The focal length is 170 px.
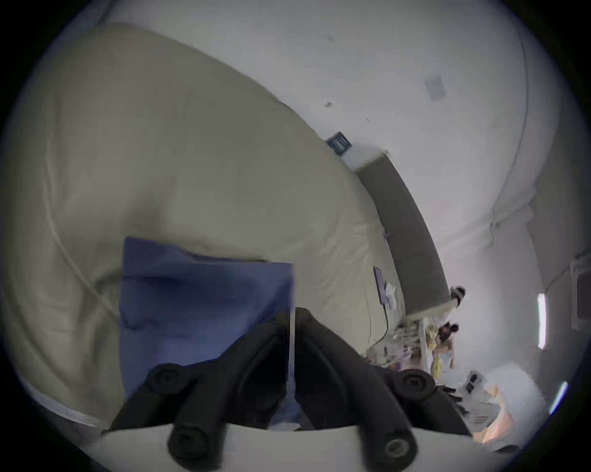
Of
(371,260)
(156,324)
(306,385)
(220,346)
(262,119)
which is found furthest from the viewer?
(371,260)

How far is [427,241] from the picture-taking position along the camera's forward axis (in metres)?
0.83

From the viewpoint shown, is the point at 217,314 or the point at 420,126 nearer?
the point at 217,314

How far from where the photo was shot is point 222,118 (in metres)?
0.32

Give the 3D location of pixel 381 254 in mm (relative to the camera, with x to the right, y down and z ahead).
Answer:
(432, 92, 814)

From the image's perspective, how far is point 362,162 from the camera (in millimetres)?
1306

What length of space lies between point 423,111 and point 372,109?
455 mm

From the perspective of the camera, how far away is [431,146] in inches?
45.38

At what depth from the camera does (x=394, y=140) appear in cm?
112.7

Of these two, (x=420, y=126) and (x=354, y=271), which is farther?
(x=420, y=126)

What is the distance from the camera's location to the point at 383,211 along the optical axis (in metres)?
1.06

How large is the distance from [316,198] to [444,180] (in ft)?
7.01

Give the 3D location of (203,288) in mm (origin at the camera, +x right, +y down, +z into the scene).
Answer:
(-98, 55, 164)

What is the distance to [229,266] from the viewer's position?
7.81 inches

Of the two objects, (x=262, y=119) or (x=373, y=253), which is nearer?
(x=262, y=119)

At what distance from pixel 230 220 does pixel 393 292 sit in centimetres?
81.1

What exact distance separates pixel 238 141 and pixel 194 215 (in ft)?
0.73

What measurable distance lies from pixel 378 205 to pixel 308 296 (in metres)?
1.01

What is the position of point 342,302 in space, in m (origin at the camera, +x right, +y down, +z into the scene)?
(0.113, 0.162, 0.400)

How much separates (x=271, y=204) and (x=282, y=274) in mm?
141

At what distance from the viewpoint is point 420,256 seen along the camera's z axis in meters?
0.84

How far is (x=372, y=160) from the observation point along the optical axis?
4.018 ft

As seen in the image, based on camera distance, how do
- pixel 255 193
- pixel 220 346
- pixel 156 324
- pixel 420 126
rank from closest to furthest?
pixel 156 324 → pixel 220 346 → pixel 255 193 → pixel 420 126
